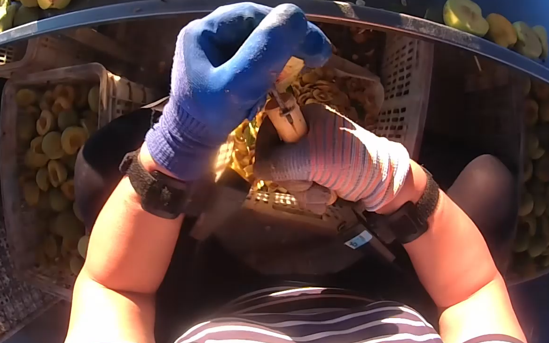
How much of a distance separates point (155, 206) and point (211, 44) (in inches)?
5.13

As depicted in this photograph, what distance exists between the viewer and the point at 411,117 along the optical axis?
0.472m

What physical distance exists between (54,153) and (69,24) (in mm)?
364

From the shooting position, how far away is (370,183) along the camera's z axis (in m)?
0.227

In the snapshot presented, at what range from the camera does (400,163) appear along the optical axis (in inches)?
8.83

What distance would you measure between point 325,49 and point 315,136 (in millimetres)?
68

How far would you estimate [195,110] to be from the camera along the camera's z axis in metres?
0.172

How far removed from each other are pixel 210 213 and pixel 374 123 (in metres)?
0.531

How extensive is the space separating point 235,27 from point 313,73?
1.720ft

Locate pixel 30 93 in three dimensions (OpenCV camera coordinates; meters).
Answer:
(-0.595, -0.190, 0.502)

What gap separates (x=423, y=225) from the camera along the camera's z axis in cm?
23.6

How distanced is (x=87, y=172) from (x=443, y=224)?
1.174 feet

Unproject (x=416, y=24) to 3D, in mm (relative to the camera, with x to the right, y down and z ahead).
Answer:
(164, -161, 265)

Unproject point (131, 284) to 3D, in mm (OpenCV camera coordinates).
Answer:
(-131, 107, 231)

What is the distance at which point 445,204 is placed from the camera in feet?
0.782

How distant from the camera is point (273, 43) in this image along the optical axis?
0.485 ft

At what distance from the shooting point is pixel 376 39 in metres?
0.664

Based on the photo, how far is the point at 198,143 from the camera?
0.201m
